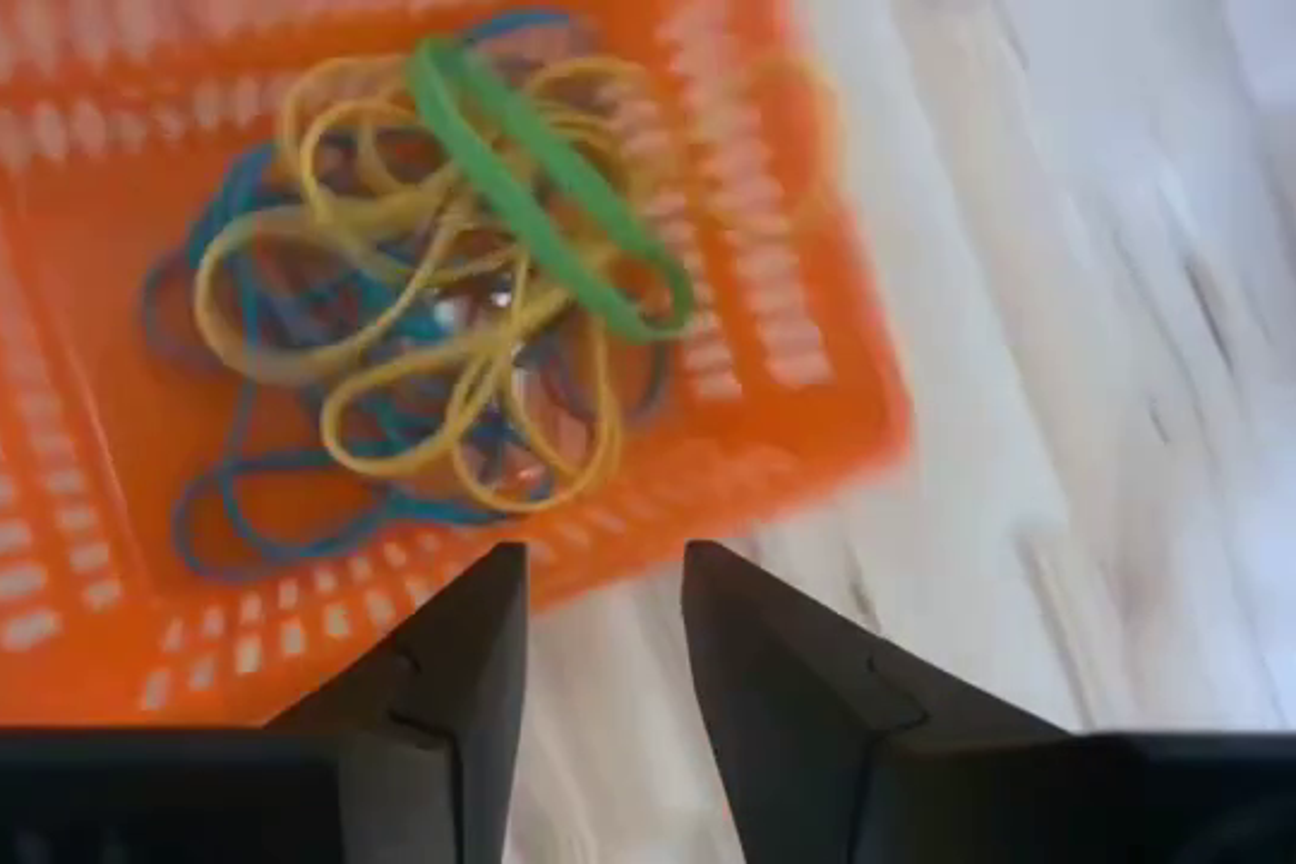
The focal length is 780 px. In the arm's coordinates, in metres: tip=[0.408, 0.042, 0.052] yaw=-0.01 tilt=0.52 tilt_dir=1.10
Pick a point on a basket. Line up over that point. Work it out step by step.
Basket: at (6, 135)
Going straight down, the gripper lands at: (506, 550)
Error right in the picture: about -0.103 m
Error up in the picture: about 0.082 m
Picture right, in the arm's axes = (cos(yaw), sin(yaw)) = (cos(-0.01), sin(-0.01)) = (1.000, -0.010)
Picture up, in the arm's axes = (-sin(yaw), cos(yaw)) = (0.010, 1.000)
Move = error right * picture right + error up * picture up = -0.103 * (1.000, -0.010) + 0.082 * (0.010, 1.000) = (-0.102, 0.083) m
Goal = tip + move = (0.408, 0.042) + (-0.102, 0.083) = (0.306, 0.125) m
Distance to move = sqrt((-0.102)^2 + 0.083^2) = 0.132 m
Lined up before moving (within 0.02 m)? 0.132 >= 0.02, so no
